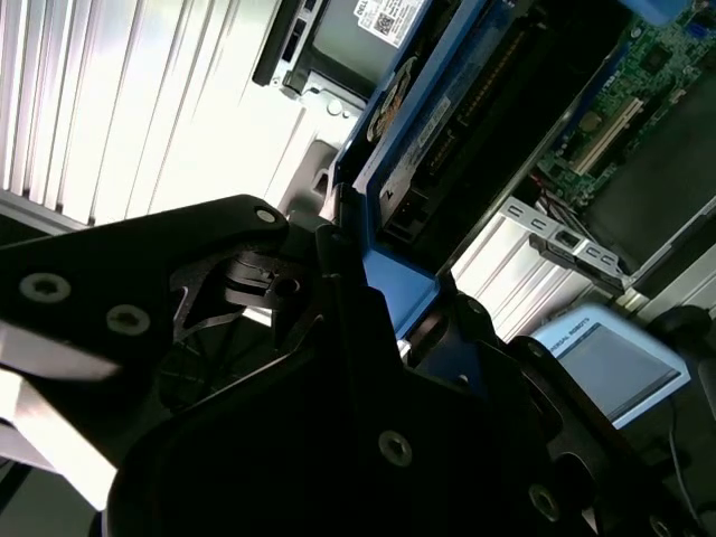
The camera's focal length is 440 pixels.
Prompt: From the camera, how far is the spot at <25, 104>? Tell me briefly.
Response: I'd estimate 0.477 m.

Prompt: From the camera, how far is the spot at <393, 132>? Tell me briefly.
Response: I'd estimate 0.155 m.

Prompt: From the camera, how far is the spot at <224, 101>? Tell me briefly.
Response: I'd estimate 0.466 m.

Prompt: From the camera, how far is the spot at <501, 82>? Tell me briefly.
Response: I'd estimate 0.114 m.

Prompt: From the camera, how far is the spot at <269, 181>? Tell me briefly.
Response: I'd estimate 0.511 m.

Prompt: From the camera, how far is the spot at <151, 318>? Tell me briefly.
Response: I'd estimate 0.070 m.

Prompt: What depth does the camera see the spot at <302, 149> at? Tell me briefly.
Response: About 0.489 m from the camera.

